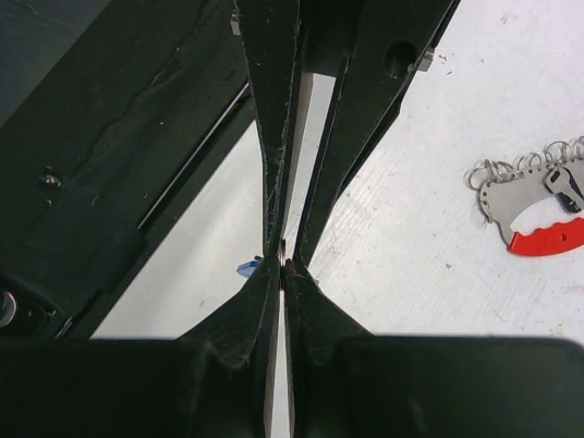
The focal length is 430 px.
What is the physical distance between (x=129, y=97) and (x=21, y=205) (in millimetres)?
123

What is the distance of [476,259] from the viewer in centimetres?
40.2

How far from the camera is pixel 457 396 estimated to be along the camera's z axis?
31 mm

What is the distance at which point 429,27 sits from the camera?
105mm

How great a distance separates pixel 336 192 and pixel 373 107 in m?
0.030

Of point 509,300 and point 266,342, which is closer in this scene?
point 266,342

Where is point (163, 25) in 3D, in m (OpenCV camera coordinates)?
(-0.112, -0.169, 0.371)

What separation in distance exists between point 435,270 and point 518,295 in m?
0.088

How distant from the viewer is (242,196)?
1.214 feet

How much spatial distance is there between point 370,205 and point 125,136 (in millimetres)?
221

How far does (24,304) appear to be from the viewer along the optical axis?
0.324 m

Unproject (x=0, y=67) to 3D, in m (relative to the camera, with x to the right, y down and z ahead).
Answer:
(-0.239, -0.124, 0.346)

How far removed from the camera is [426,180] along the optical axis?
0.401m

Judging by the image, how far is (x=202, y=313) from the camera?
35.6cm

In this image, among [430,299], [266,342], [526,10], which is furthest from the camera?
[526,10]

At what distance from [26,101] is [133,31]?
106 mm

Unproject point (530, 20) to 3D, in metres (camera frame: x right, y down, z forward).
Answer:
(0.244, -0.204, 0.436)

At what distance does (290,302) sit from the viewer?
11.1 centimetres

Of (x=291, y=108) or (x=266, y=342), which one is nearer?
(x=266, y=342)

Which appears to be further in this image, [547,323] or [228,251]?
[547,323]

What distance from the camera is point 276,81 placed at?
122 mm

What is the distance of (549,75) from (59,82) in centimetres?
46.5

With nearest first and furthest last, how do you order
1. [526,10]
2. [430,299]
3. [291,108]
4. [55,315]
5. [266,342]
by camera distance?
[266,342]
[291,108]
[55,315]
[430,299]
[526,10]
